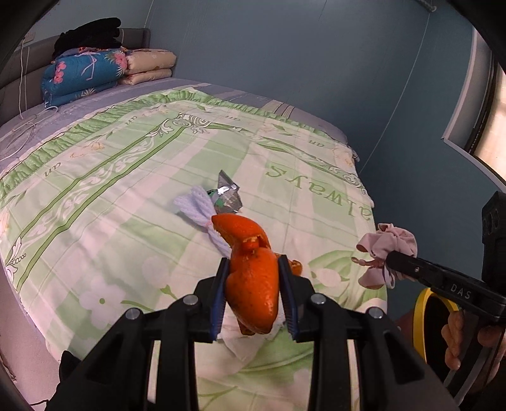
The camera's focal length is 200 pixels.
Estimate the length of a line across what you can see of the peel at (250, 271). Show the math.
True size ≈ 2.7 cm
Edge pixels: (228, 276), (277, 267)
Size in pixels = √((277 − 228)² + (276 − 267)²) = 50 px
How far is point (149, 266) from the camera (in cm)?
23.7
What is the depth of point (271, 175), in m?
0.49
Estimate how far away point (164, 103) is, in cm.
74.7
